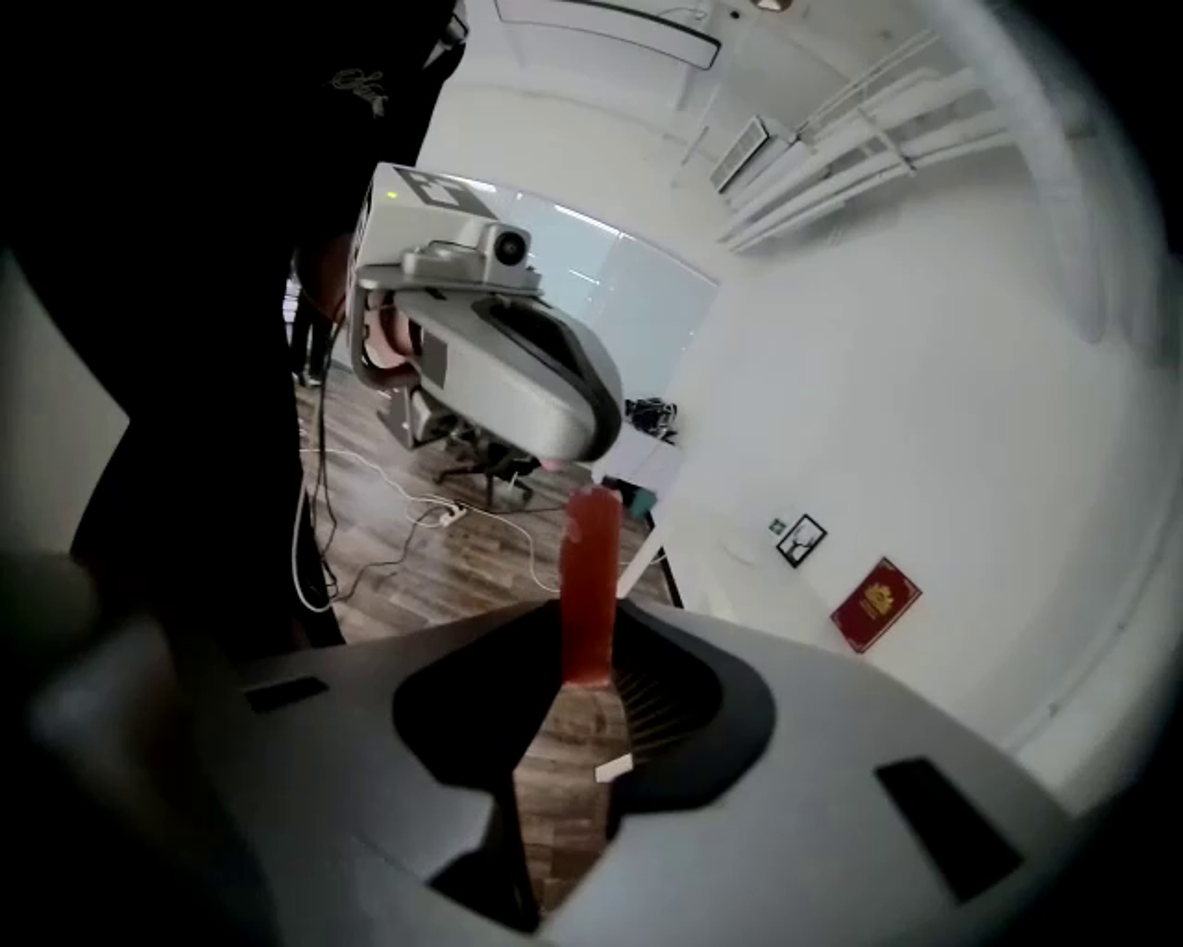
how wide the strip is in cm? Close to 2.0cm.
Depth reading at the strip in cm? Its depth is about 9.4cm.
